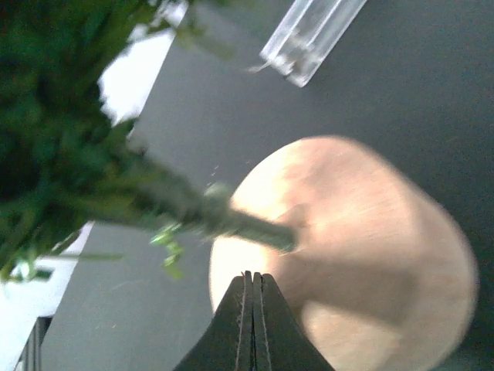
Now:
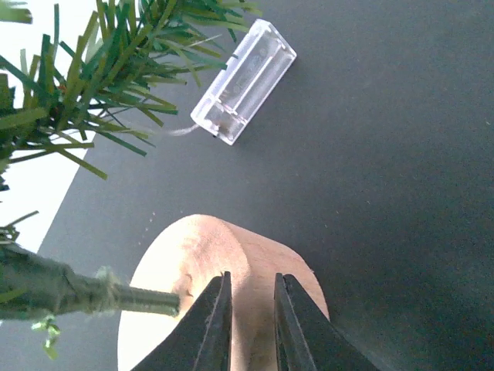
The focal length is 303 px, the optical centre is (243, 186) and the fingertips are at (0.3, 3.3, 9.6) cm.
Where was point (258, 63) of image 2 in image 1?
out of view
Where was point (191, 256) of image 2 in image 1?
[302, 183]
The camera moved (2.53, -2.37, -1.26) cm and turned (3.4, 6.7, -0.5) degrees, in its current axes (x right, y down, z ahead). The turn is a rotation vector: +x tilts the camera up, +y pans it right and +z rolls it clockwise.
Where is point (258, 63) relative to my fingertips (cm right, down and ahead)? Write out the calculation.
In image 1: out of view, so can't triangulate
Estimated depth ≈ 19.0 cm
Right of the camera = (x - centre x) × depth / focal length = (258 - 243) × 19.0 / 303 = 0.9 cm
Down from the camera = (y - centre y) × depth / focal length = (63 - 186) × 19.0 / 303 = -7.7 cm
From the fingertips = (right, down, depth) - fingertips = (0.9, -7.7, 19.0) - (0.3, 3.3, 9.6) = (0.6, -11.0, 9.4) cm
Between the fingers? no
